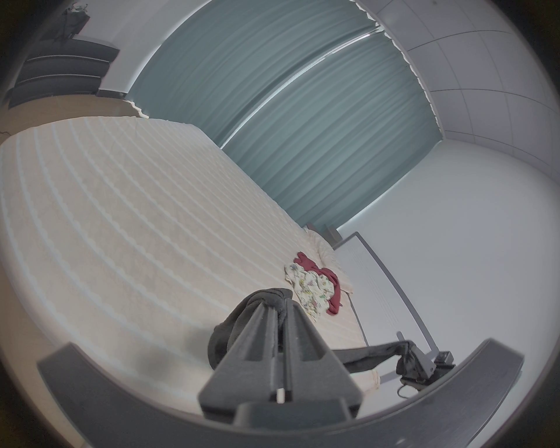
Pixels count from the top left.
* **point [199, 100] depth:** 120.6 centimetres
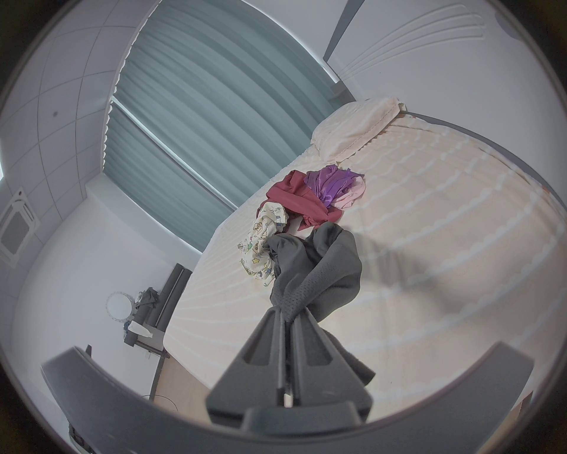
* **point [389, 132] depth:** 45.0 centimetres
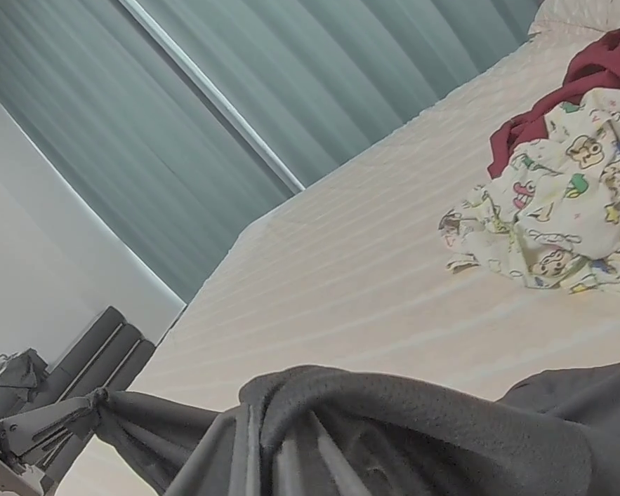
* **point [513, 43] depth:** 130.0 centimetres
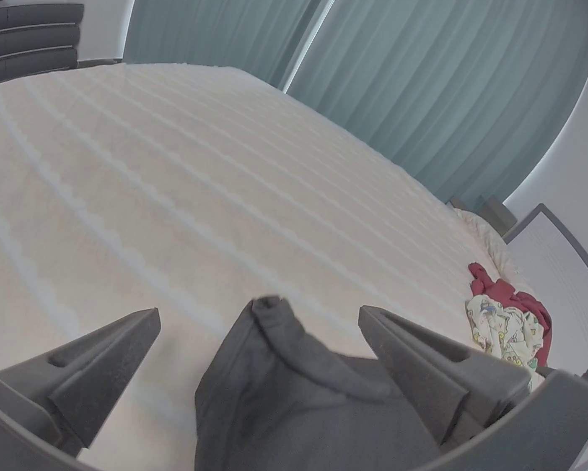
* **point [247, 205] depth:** 28.7 centimetres
